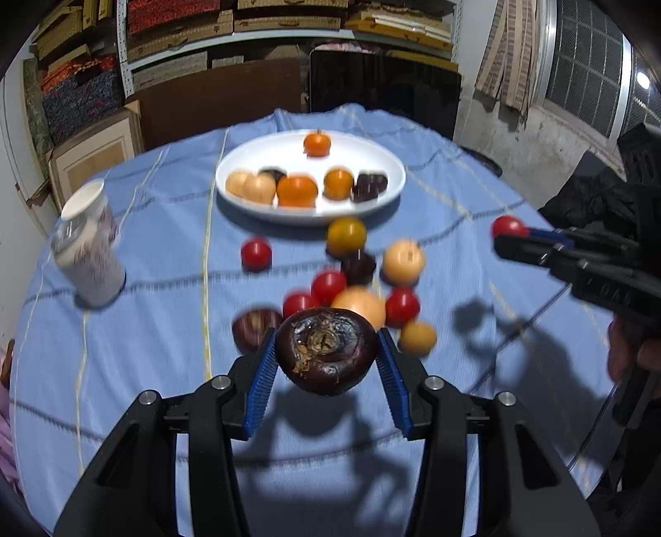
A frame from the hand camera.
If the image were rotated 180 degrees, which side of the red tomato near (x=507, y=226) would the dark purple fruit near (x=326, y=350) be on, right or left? right
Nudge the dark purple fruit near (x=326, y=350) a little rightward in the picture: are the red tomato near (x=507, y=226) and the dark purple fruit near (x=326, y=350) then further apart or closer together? closer together
